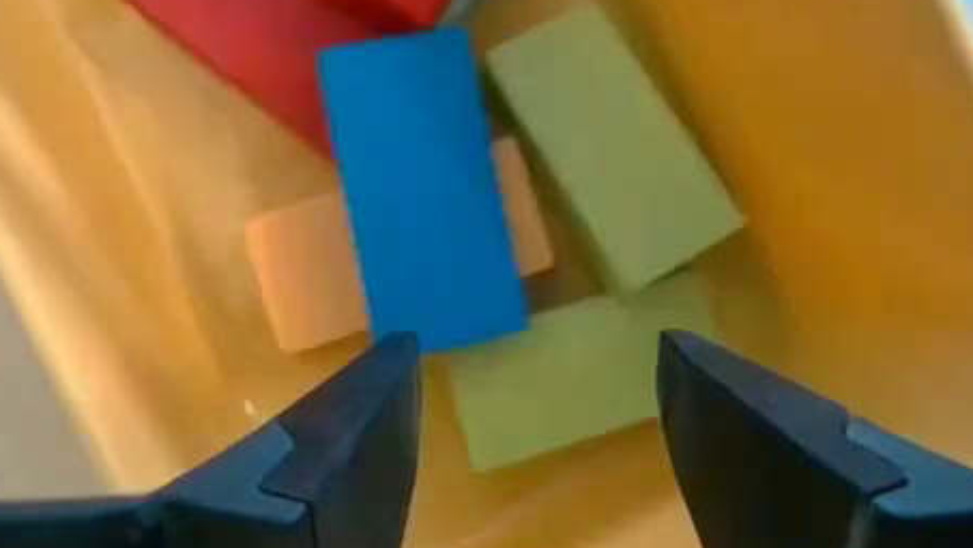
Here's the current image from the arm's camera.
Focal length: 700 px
1. Looking at this photo directly, which side of the picture is the yellow-orange block near (x=299, y=237) on, left or right?
left
2. If a hook dragged the yellow-orange block near (x=299, y=237) horizontally until it lined up with the picture's centre, would it move right or left?
right
